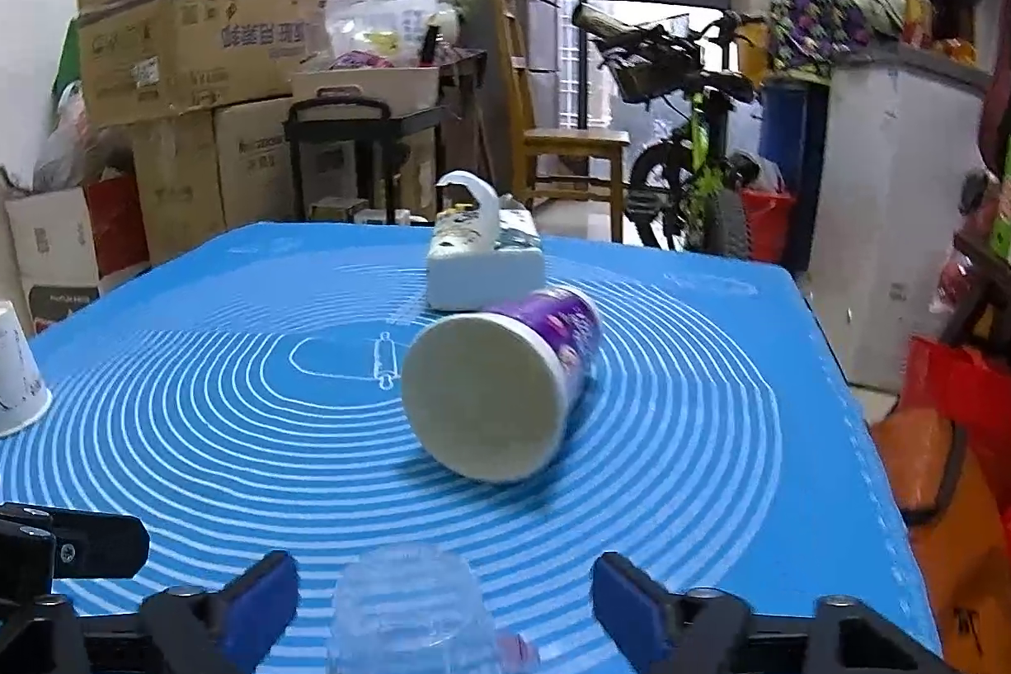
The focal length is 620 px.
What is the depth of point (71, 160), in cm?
100.3
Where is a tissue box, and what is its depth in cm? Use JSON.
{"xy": [472, 275], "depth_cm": 46.4}
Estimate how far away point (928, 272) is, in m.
1.063
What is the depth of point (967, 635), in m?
0.439
